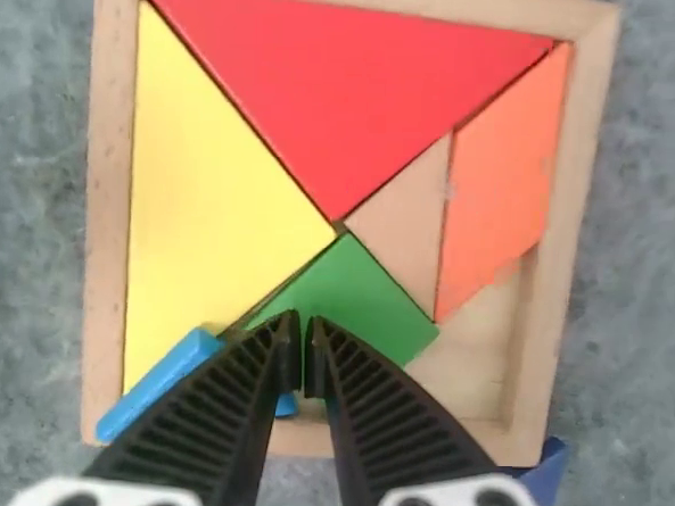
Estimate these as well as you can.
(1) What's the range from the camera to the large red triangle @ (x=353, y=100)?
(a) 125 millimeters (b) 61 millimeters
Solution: a
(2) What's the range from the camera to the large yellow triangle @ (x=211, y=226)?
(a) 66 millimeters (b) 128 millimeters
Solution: b
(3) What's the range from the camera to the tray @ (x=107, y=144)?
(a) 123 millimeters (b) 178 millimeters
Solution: a
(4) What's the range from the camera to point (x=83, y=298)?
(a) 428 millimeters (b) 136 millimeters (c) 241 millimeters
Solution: b
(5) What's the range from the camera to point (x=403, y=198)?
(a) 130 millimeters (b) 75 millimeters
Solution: a
